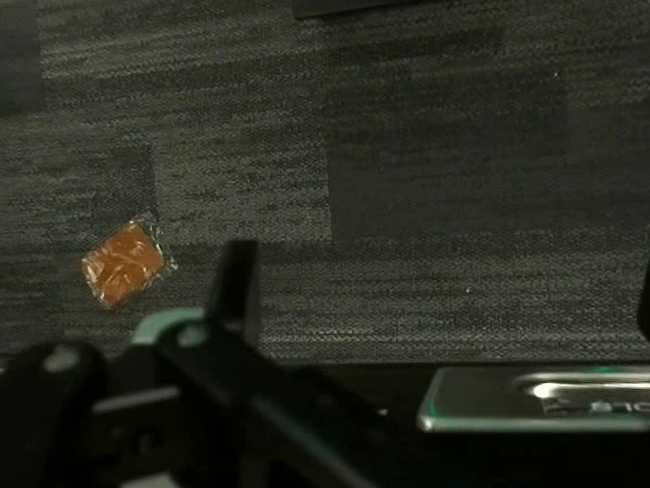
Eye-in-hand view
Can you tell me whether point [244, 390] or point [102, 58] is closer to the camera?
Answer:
point [244, 390]
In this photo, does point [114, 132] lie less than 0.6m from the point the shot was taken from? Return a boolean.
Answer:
False
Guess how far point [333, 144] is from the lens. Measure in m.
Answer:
1.21
